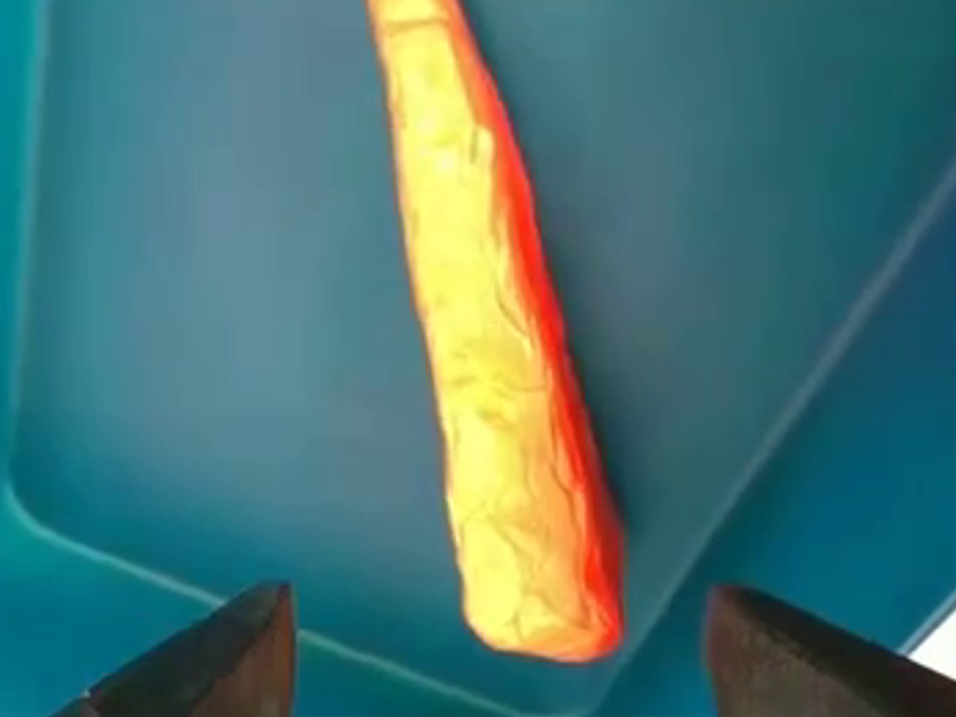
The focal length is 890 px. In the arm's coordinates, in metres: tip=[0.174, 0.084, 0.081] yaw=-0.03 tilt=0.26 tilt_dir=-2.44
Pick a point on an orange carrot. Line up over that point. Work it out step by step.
Orange carrot: at (528, 495)
Where the gripper would land: (542, 401)
Offset right in the picture ≈ -0.001 m
Offset up in the picture ≈ -0.018 m
Picture right, in the arm's axes = (cos(yaw), sin(yaw)) = (cos(-0.03), sin(-0.03)) = (1.000, -0.030)
Picture up, in the arm's axes = (-sin(yaw), cos(yaw)) = (0.030, 1.000)
Move = offset right × picture right + offset up × picture up = -0.001 × (1.000, -0.030) + (-0.018) × (0.030, 1.000) = (-0.002, -0.018) m
New position = tip + move = (0.174, 0.084) + (-0.002, -0.018) = (0.172, 0.066) m
Length of the move = √((-0.002)² + (-0.018)²) = 0.018 m
Lined up before moving (within 0.02 m)? 0.018 < 0.02, so yes
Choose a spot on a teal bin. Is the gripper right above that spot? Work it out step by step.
Teal bin: at (913, 179)
Where the gripper would land: (542, 401)
Offset right in the picture ≈ 0.063 m
Offset up in the picture ≈ 0.037 m
Picture right, in the arm's axes = (cos(yaw), sin(yaw)) = (cos(-0.03), sin(-0.03)) = (1.000, -0.030)
Picture up, in the arm's axes = (-sin(yaw), cos(yaw)) = (0.030, 1.000)
Move = offset right × picture right + offset up × picture up = 0.063 × (1.000, -0.030) + 0.037 × (0.030, 1.000) = (0.064, 0.035) m
New position = tip + move = (0.174, 0.084) + (0.064, 0.035) = (0.238, 0.119) m
Length of the move = √(0.064² + 0.035²) = 0.073 m
Lined up (within 0.02 m)? 0.073 ≥ 0.02, so no
